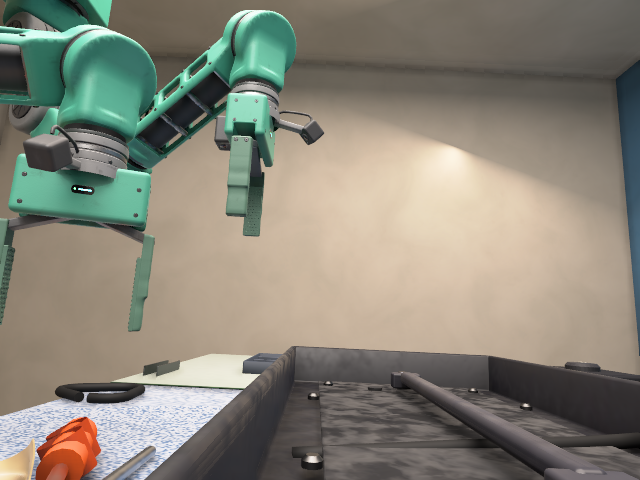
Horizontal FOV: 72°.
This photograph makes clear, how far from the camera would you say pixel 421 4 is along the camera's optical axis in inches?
83.56

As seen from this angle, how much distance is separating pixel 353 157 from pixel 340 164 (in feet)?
0.284

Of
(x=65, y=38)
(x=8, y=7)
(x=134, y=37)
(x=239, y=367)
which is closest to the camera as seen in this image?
(x=65, y=38)

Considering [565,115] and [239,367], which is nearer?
[239,367]

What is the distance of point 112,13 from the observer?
2294mm

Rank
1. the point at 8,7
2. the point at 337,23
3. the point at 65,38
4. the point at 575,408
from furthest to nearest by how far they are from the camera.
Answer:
the point at 337,23 > the point at 8,7 > the point at 575,408 > the point at 65,38

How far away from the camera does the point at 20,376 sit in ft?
7.518

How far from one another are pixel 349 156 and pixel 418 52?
2.290 feet

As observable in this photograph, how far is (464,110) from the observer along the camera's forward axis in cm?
260.3

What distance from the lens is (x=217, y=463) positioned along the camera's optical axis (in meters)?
0.207

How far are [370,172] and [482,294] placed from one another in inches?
36.03

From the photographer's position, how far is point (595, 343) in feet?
7.728

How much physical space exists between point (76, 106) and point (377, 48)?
2.342 m

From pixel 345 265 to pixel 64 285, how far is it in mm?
1527

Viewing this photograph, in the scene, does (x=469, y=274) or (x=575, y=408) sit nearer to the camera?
(x=575, y=408)

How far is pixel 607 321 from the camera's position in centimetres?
237.8

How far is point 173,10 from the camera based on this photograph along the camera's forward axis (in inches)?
88.54

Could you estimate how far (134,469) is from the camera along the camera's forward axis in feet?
1.314

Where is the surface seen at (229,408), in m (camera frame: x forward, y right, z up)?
(0.262, -0.054, -0.100)

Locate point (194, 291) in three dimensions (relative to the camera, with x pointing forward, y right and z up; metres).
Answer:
(2.384, -0.679, -0.279)

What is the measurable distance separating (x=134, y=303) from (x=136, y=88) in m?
0.214

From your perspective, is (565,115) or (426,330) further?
(565,115)

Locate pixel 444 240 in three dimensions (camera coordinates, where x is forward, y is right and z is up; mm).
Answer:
(2453, 693, -3)
